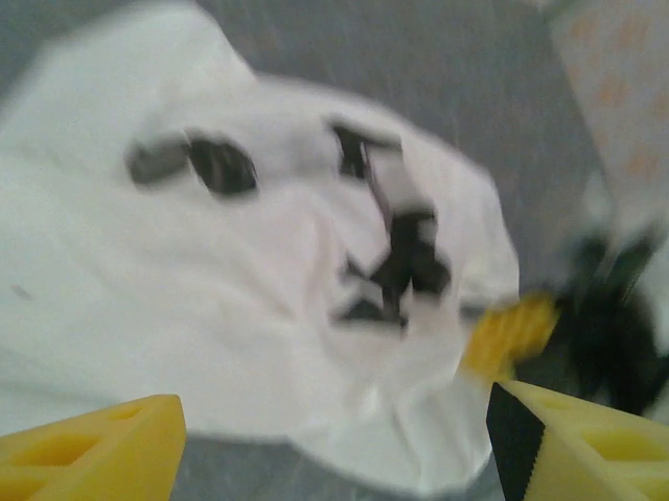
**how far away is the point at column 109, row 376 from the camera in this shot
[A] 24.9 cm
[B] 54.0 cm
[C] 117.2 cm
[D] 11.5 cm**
A

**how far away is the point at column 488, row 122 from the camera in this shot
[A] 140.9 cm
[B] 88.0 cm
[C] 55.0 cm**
C

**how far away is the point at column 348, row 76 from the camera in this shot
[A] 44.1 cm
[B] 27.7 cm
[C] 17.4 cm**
A

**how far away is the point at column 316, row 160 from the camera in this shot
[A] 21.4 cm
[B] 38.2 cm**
B

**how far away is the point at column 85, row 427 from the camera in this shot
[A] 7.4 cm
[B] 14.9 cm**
A

